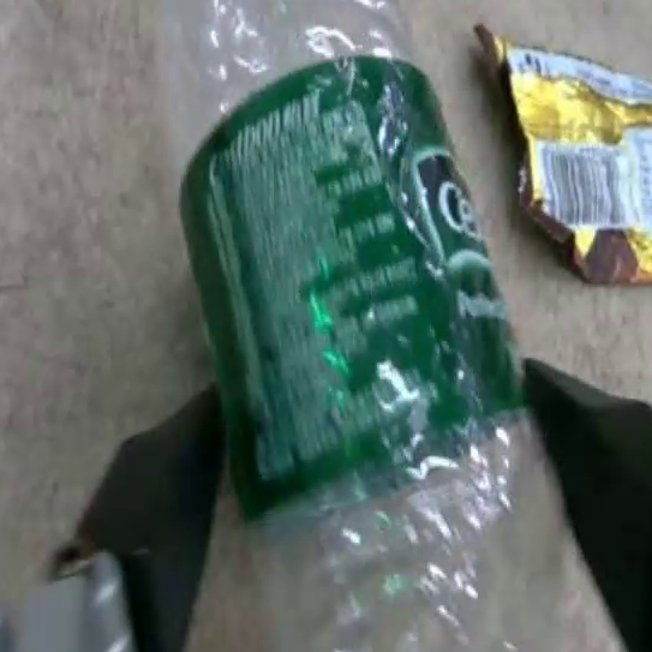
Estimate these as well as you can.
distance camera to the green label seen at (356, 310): 0.10 m
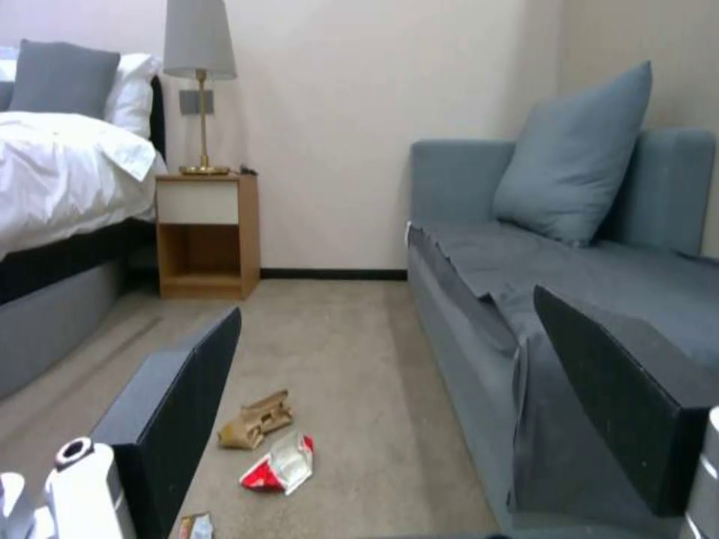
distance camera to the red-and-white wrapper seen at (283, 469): 0.76 m
